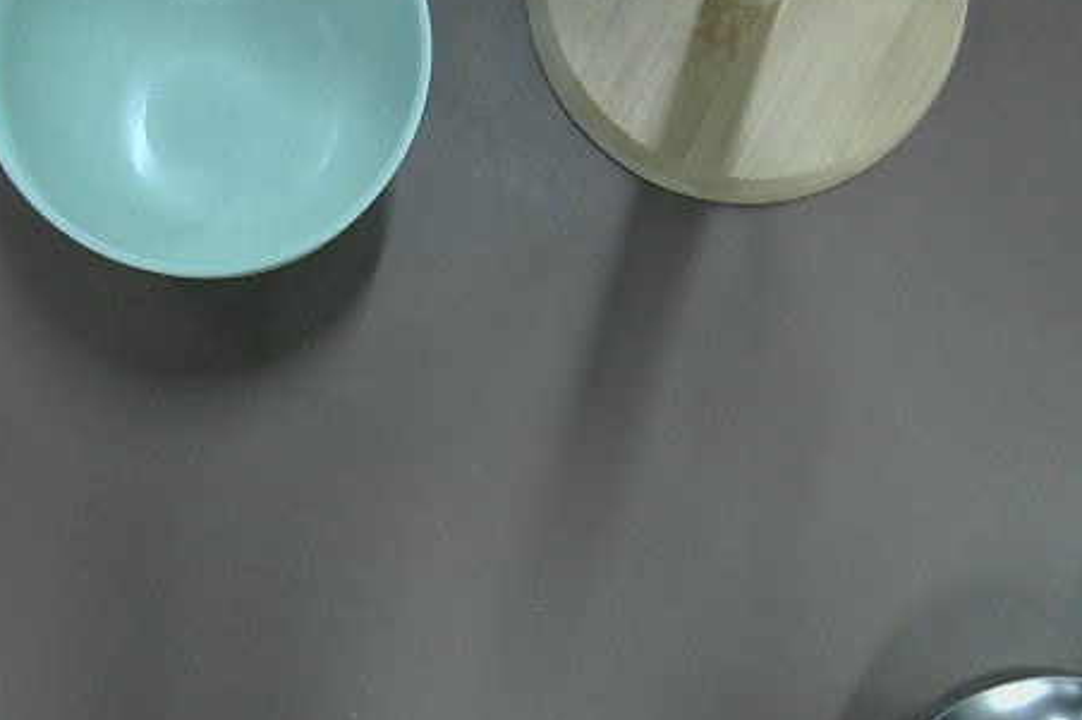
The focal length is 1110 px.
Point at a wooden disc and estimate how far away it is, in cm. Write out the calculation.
Pixel: (748, 89)
Edges: (549, 75), (946, 75)
Apparent size = 946 − 549 = 397 px
Actual size ≈ 13.4 cm
Depth = focal length × actual size ÷ apparent size = 1110 × 13.4 ÷ 397 = 37.5 cm
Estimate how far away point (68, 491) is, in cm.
37.4
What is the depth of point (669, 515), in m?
0.377
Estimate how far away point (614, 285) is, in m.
0.378
